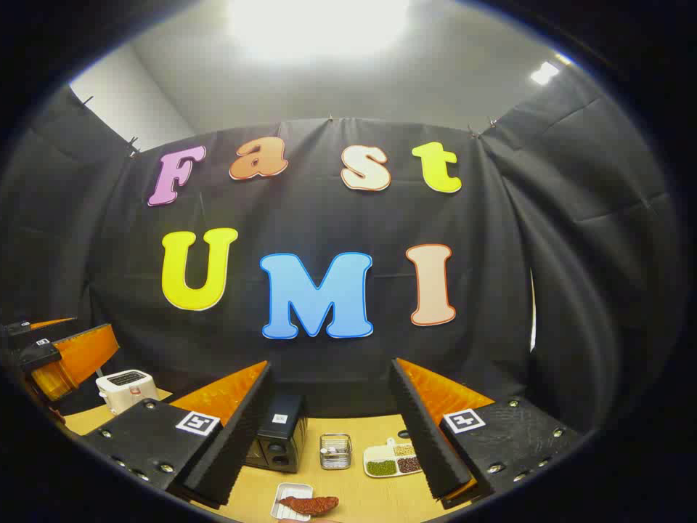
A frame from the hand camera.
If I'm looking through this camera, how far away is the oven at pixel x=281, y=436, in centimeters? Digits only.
31.2

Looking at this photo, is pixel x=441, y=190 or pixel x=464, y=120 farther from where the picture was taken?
pixel x=464, y=120

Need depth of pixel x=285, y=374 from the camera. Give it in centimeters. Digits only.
63.2

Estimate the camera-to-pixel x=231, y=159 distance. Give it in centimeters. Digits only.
78.4

